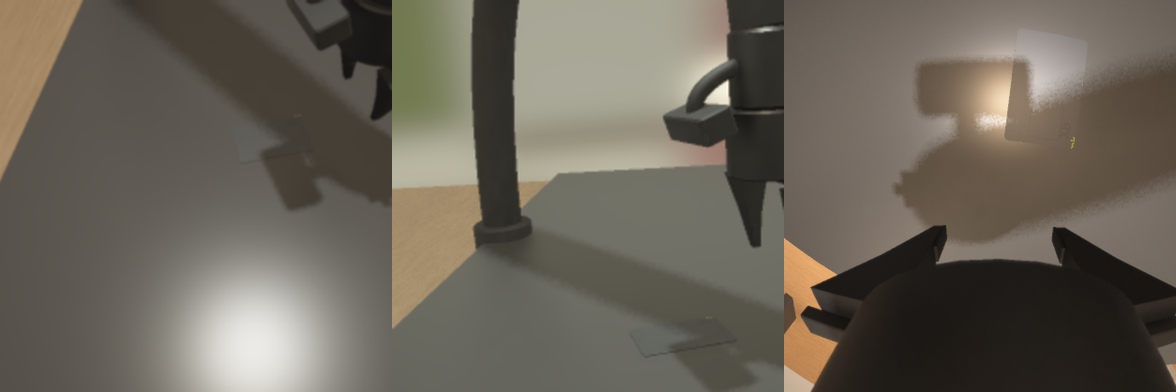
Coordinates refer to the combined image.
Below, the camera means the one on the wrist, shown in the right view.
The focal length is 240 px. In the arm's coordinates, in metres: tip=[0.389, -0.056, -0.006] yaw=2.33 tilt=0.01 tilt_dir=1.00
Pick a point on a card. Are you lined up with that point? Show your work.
Card: at (1046, 89)
Going straight down, the gripper lands at: (999, 186)
Gap right in the image ≈ 0.033 m
Gap up in the image ≈ 0.077 m
Image right, in the arm's axes = (cos(yaw), sin(yaw)) = (cos(2.33), sin(2.33)) = (-0.688, 0.725)
Image up, in the arm's axes = (-sin(yaw), cos(yaw)) = (-0.725, -0.688)
Move = gap right × image right + gap up × image up = 0.033 × (-0.688, 0.725) + 0.077 × (-0.725, -0.688) = (-0.079, -0.029) m
Goal = tip + move = (0.389, -0.056) + (-0.079, -0.029) = (0.310, -0.085) m
Distance to move = √((-0.079)² + (-0.029)²) = 0.084 m
Lined up (within 0.02 m)? 0.084 ≥ 0.02, so no
